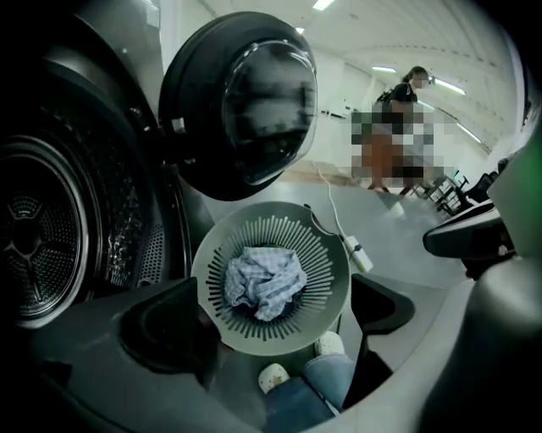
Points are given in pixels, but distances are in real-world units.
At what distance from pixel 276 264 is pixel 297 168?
40.77 inches

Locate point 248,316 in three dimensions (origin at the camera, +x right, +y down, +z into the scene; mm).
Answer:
(-76, 305, 322)

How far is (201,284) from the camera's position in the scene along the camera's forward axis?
0.23 m

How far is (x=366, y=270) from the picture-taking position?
1.679ft

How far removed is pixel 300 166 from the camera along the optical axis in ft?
4.01

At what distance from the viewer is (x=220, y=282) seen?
333 mm

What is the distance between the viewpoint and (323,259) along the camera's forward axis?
0.36 meters

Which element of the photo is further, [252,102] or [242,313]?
[242,313]

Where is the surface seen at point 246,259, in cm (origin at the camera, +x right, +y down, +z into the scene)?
(-7.7, 12.5, 35.1)

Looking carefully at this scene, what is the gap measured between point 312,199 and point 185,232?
692 millimetres

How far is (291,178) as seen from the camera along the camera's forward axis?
1026 mm

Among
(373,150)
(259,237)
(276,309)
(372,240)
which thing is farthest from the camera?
(373,150)

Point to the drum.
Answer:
[33, 246]

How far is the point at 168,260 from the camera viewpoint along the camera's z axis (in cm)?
20.5

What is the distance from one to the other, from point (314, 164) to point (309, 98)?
1.12 meters

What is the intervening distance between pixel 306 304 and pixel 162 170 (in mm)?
485

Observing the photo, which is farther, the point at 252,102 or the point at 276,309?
the point at 276,309

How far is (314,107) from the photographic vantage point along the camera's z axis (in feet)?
1.03
